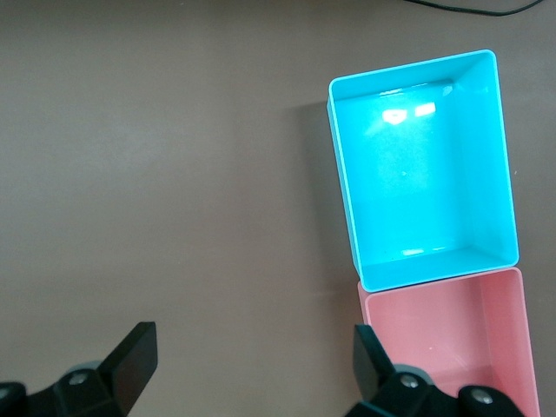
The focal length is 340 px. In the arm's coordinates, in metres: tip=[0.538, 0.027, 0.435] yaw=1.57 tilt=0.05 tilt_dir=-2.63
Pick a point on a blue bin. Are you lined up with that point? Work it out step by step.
Blue bin: at (347, 192)
Spot straight below the gripper: (278, 226)
Error right in the image ≈ 0.105 m
Error up in the image ≈ 0.061 m
Image right, in the arm's axes = (cos(yaw), sin(yaw)) = (cos(1.57), sin(1.57)) = (0.001, 1.000)
Image up, in the arm's axes = (-sin(yaw), cos(yaw)) = (-1.000, 0.001)
Move = error right × image right + error up × image up = 0.105 × (0.001, 1.000) + 0.061 × (-1.000, 0.001) = (-0.061, 0.105) m
New position = tip + move = (0.538, 0.027) + (-0.061, 0.105) = (0.477, 0.132) m
Distance to move = √((-0.061)² + 0.105²) = 0.121 m
Lined up (within 0.02 m)? 0.121 ≥ 0.02, so no
